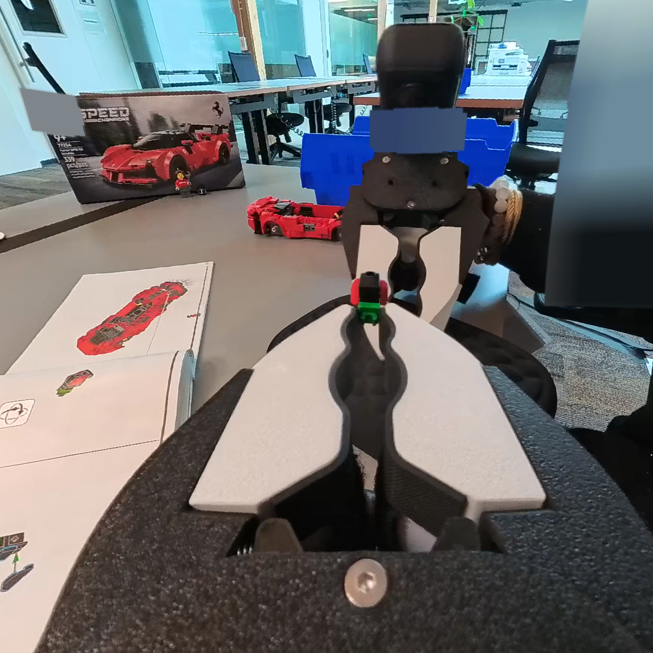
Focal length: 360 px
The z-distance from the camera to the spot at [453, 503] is 6 cm.
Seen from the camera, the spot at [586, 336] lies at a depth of 132 cm.
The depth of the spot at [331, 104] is 437 cm.
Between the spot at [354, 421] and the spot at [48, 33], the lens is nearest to the spot at [354, 421].
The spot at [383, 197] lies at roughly 24 cm from the camera.
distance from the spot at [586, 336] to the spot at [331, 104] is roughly 417 cm
